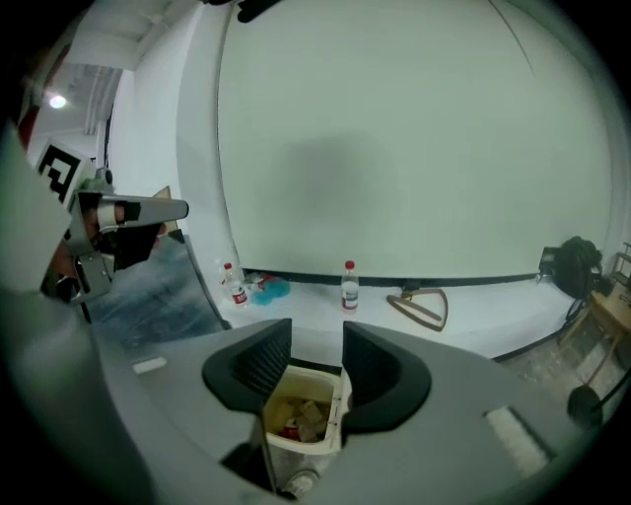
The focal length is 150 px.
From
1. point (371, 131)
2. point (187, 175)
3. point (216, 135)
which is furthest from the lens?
point (216, 135)

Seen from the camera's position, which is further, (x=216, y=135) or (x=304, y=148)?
(x=216, y=135)

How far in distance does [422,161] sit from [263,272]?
3.011 ft

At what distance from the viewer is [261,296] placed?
688 mm

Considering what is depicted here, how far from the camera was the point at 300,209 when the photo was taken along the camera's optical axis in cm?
57.4

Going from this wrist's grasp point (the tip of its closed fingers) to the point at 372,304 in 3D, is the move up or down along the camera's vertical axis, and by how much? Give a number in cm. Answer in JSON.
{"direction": "down", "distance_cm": 18.1}

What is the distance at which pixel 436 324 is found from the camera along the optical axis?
41.8 centimetres

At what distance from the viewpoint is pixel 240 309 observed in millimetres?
633

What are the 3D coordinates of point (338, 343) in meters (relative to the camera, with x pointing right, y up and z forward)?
(0.080, -0.361, 0.508)

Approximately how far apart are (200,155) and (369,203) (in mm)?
770

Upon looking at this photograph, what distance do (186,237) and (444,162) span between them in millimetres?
1026

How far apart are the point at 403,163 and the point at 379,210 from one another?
184 mm

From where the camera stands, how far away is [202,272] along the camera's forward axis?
0.580 meters

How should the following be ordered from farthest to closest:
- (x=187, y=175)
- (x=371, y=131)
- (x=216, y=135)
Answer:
(x=216, y=135)
(x=187, y=175)
(x=371, y=131)

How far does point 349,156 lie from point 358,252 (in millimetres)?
353

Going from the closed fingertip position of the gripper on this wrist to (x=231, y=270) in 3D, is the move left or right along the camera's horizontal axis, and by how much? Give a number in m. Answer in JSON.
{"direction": "left", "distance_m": 0.368}

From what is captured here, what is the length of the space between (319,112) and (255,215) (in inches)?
19.42

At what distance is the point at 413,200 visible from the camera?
44.7 cm

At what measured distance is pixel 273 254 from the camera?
693 mm

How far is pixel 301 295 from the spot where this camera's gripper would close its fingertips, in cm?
62.5

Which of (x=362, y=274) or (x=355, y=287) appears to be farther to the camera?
(x=362, y=274)

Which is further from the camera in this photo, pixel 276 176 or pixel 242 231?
pixel 242 231

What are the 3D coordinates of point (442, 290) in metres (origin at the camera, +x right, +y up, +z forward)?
(0.569, -0.188, 0.549)

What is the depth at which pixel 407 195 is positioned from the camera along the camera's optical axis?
17.63 inches

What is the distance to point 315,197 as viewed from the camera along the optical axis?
539 mm

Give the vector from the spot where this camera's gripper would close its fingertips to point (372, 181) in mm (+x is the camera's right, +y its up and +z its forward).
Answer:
(193, 284, 359)

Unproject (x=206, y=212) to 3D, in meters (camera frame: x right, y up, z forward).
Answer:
(-0.518, 0.172, 0.588)
